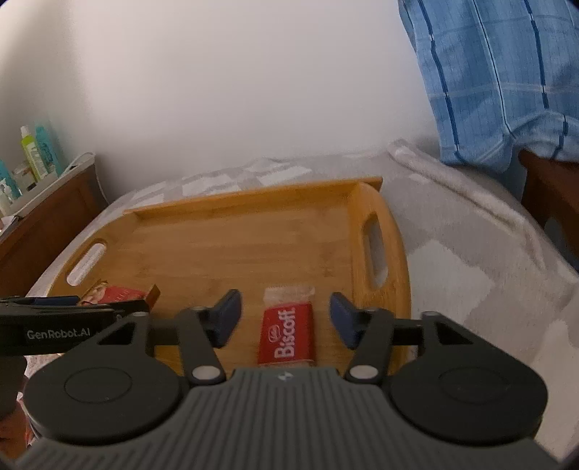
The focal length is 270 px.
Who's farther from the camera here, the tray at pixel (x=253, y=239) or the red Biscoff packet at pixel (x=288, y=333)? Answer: tray
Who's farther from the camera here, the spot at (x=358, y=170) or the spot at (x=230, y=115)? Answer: spot at (x=230, y=115)
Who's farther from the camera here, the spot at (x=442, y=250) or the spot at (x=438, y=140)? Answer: spot at (x=438, y=140)
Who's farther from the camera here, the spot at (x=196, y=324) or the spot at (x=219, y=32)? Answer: spot at (x=219, y=32)
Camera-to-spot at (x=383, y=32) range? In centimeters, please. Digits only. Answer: 36.7
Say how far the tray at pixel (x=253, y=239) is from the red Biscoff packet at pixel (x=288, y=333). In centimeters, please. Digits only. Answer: 12.9
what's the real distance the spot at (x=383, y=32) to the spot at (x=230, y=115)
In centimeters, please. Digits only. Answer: 35.2
